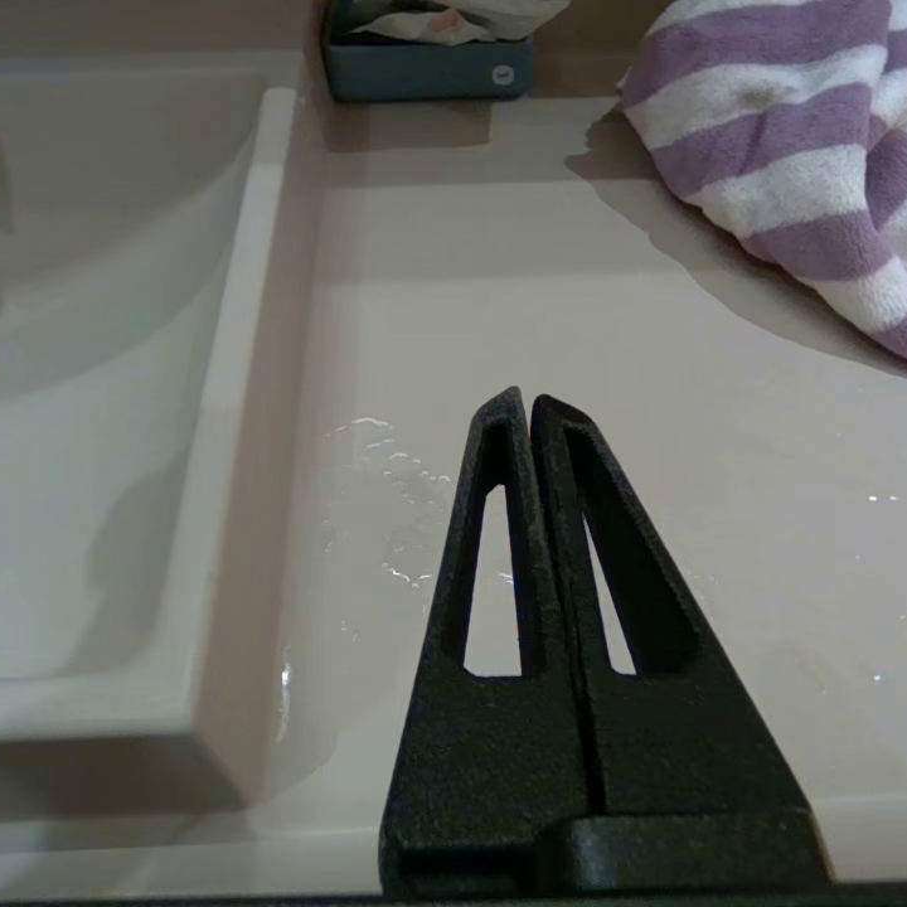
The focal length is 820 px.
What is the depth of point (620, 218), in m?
0.397
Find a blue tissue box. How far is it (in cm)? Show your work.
Pixel: (379, 67)
Endpoints: (324, 51), (533, 51)
Size in the image = 533 - 324 = 209 px
Real size ~ 11.0 cm
Depth = focal length * real size / size in the image = 820 * 11.0 / 209 = 43.2 cm
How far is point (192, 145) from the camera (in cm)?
37.6
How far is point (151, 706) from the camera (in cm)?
20.2
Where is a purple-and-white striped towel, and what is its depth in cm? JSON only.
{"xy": [805, 111], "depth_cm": 32.4}
